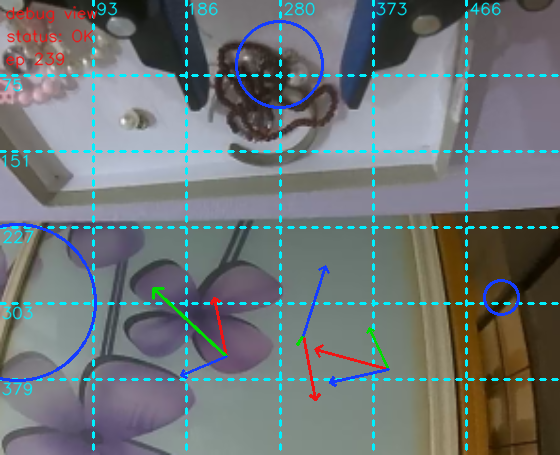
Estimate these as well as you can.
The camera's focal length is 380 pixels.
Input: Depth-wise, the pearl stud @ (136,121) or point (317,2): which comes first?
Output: point (317,2)
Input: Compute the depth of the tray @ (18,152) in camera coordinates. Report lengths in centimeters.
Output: approx. 23.6 centimeters
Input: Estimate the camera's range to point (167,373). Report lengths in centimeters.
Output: approx. 57.8 centimeters
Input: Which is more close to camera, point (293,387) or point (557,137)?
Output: point (557,137)
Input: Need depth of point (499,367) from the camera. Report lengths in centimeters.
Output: approx. 243.3 centimeters
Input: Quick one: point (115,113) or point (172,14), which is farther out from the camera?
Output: point (115,113)
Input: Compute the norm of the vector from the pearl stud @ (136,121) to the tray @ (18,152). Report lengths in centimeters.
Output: approx. 10.9 centimeters
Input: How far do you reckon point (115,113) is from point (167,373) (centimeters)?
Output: approx. 48.0 centimeters
